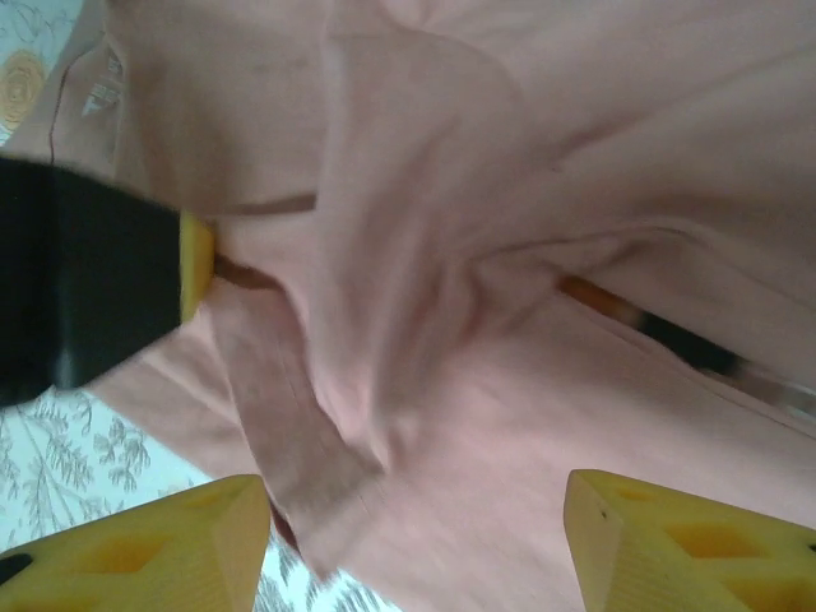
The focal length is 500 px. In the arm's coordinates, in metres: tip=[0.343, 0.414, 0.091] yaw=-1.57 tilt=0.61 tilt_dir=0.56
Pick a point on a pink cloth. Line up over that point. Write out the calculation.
Pink cloth: pixel (406, 160)
Where the gripper would land: (491, 430)
Gap right in the picture: about -0.024 m
Gap up in the picture: about 0.089 m
Picture right, in the arm's axes = (cos(yaw), sin(yaw)) = (cos(-1.57), sin(-1.57)) = (0.001, -1.000)
Picture up, in the arm's axes = (-sin(yaw), cos(yaw)) = (1.000, 0.001)
Move = gap right * picture right + gap up * picture up = -0.024 * (0.001, -1.000) + 0.089 * (1.000, 0.001) = (0.089, 0.024) m
Goal = tip + move = (0.343, 0.414) + (0.089, 0.024) = (0.432, 0.438) m
Distance to move = sqrt(0.089^2 + 0.024^2) = 0.092 m
Lined up already (within 0.02 m)? 0.092 >= 0.02, so no
